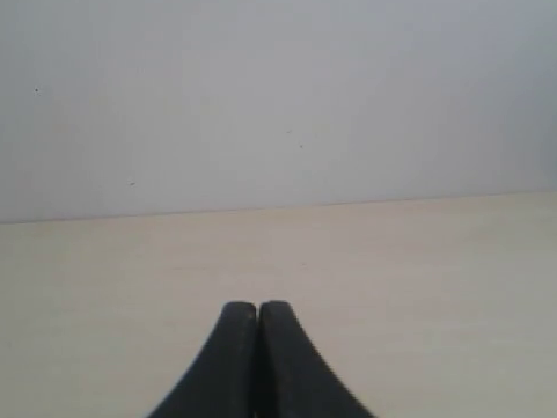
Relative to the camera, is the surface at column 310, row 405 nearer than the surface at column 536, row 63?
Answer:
yes
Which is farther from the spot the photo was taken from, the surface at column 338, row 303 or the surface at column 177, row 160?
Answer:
surface at column 177, row 160
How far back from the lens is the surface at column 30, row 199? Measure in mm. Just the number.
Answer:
691
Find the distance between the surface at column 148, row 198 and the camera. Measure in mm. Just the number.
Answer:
704
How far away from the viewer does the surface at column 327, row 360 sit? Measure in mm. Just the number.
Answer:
466
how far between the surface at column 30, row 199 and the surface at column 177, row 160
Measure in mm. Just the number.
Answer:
189
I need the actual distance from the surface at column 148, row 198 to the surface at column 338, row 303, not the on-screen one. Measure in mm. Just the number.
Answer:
292
